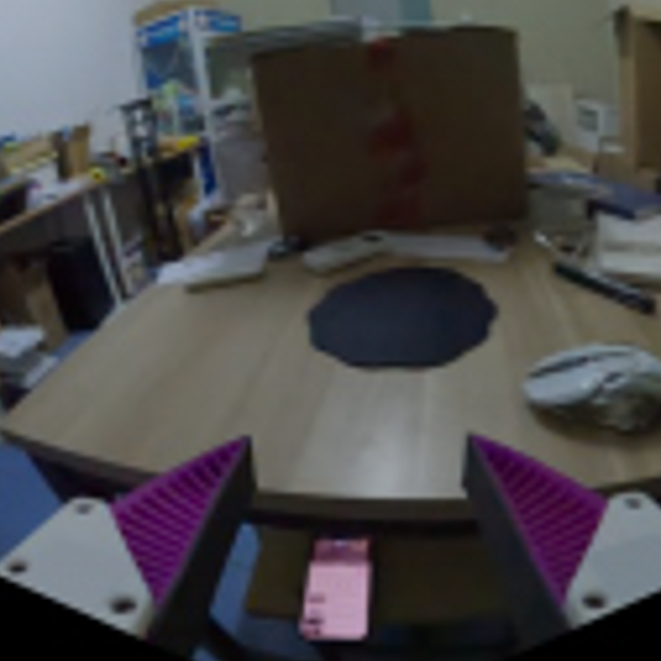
the cardboard box at 390,133 observed depth (inches): 25.6
farther from lens, the grey mouse at 600,385 or the wooden table at 207,390: wooden table
distance camera to point 81,291 (inches): 83.7
distance camera to point 154,18 (inches): 113.1
distance from camera to point 480,285 (inches): 20.0
depth to point 306,417 (inches): 14.3
